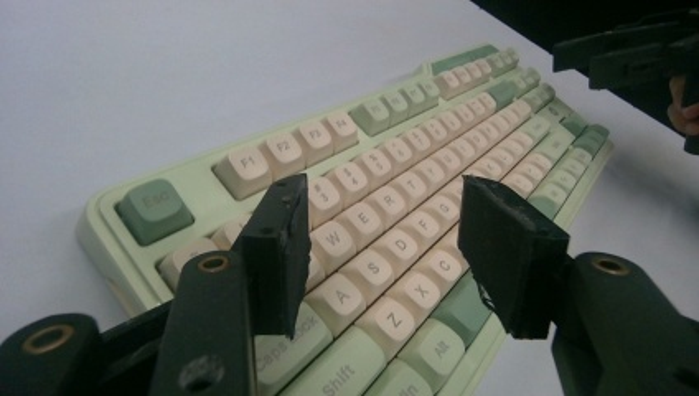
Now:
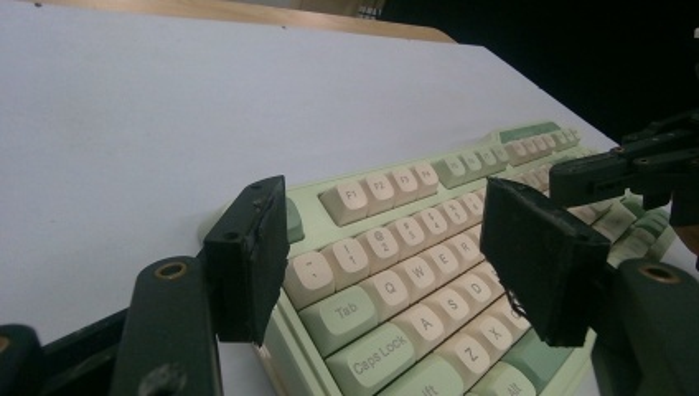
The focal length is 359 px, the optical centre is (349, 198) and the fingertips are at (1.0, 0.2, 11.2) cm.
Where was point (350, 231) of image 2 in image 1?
[251, 205]
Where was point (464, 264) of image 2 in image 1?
[387, 220]
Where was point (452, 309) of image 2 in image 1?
[373, 273]
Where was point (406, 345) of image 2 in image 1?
[318, 326]
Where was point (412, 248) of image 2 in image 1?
[326, 212]
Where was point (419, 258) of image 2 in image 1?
[334, 222]
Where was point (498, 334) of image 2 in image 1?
[425, 291]
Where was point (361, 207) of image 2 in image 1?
[262, 174]
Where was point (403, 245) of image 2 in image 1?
[314, 210]
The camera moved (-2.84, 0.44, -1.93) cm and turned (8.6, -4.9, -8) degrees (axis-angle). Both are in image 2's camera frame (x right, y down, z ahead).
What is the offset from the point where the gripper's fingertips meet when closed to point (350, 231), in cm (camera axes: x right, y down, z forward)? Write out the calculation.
Same point in image 1: (251, 205)
Lens distortion: small
With the camera's turn undone = (251, 205) rotated by (-8.6, 4.9, 8) degrees = (279, 247)
Shift in x = 279 - 350 = -71 px
Pixels from centre = 279 - 349 = -70 px
Depth = (focal length · move right - pixels from centre · move ahead) / shift = (359 · (-2.84) - (-70) · (-1.93)) / (-71) = (-1019.56 - 135.1) / (-71) = -1154.66 / (-71) = 16.3 cm
Right of the camera = (x - centre x) · depth / focal length = (350 - 349) · 16.3 / 359 = 0.0 cm
Down from the camera = (y - centre y) · depth / focal length = (231 - 198) · 16.3 / 359 = 1.5 cm
Offset = (right, down, depth) - fingertips = (0.0, 1.5, 16.3) - (1.0, 0.2, 11.2) = (-1.0, 1.3, 5.1) cm
If I closed now, would that point be between the fingertips? no
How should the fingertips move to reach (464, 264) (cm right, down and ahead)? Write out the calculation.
Same point in image 1: (387, 220)
Lens distortion: small
With the camera's turn undone = (387, 220) rotated by (-8.6, 4.9, 8) degrees = (412, 283)
Shift in x = 412 - 464 = -52 px
Pixels from centre = 412 - 349 = 63 px
Depth = (focal length · move right - pixels from centre · move ahead) / shift = (359 · (-2.84) - 63 · (-1.93)) / (-52) = (-1019.56 - (-121.59)) / (-52) = -897.97 / (-52) = 17.3 cm
Right of the camera = (x - centre x) · depth / focal length = (464 - 349) · 17.3 / 359 = 5.5 cm
Down from the camera = (y - centre y) · depth / focal length = (264 - 198) · 17.3 / 359 = 3.2 cm
Offset = (right, down, depth) - fingertips = (5.5, 3.2, 17.3) - (1.0, 0.2, 11.2) = (4.5, 3.0, 6.1) cm
If I closed now, would that point be between the fingertips? no
